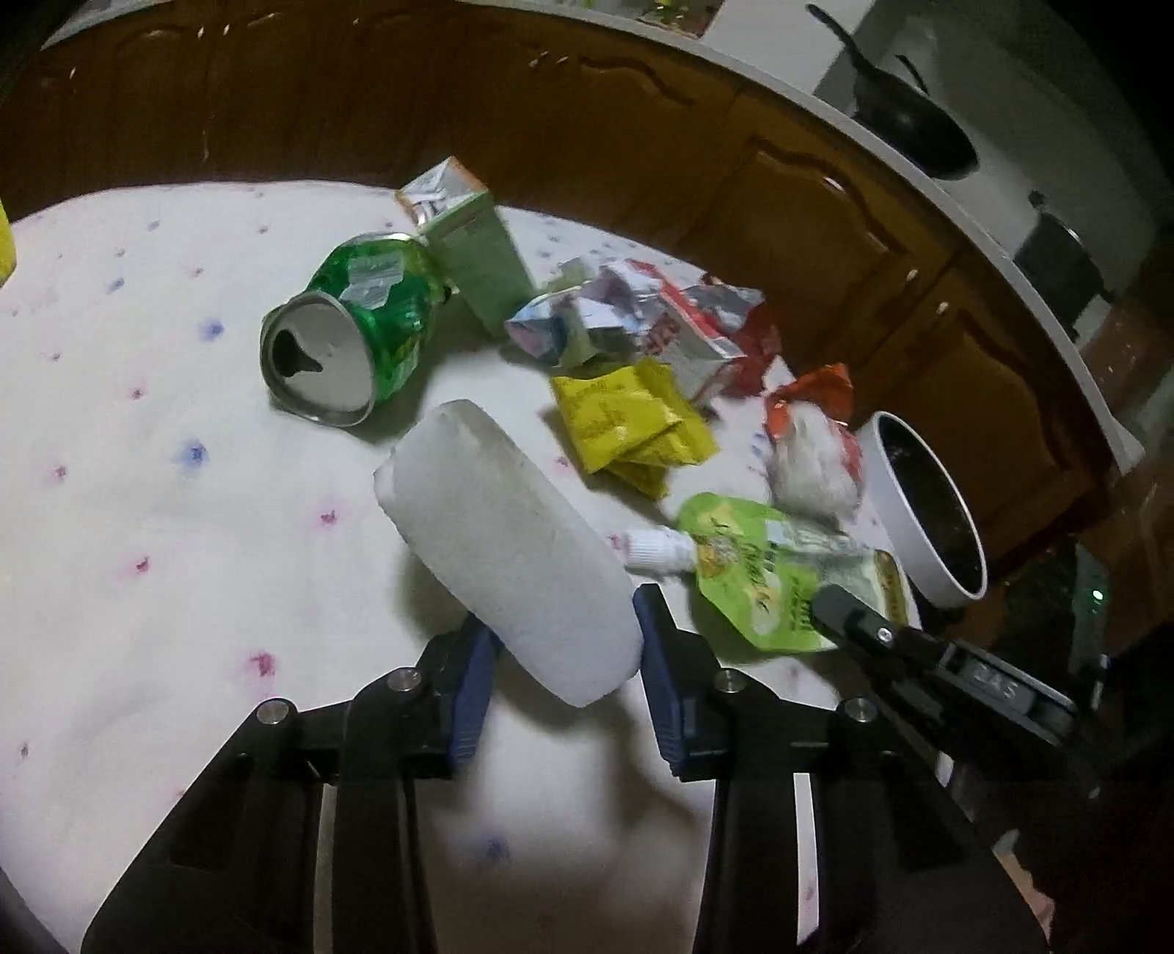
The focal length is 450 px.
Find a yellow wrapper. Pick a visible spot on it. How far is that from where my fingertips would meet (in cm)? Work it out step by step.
Where the fingertips would meet: pixel (565, 601), depth ≈ 13.1 cm
Yellow wrapper: pixel (613, 412), depth ≈ 17.7 cm
Ahead = object depth - fingertip depth = 17.7 - 13.1 = 4.6 cm
Right of the fingertips ≈ 1.9 cm
Down from the fingertips ≈ -6.3 cm
Distance = √(ahead² + right² + down²) = √(4.6² + 1.9² + (-6.3)²) = 8.0 cm
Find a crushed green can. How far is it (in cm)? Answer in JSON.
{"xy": [344, 343], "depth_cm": 13.6}
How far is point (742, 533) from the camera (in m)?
0.197
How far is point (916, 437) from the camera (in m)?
0.375
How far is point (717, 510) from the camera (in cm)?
20.4
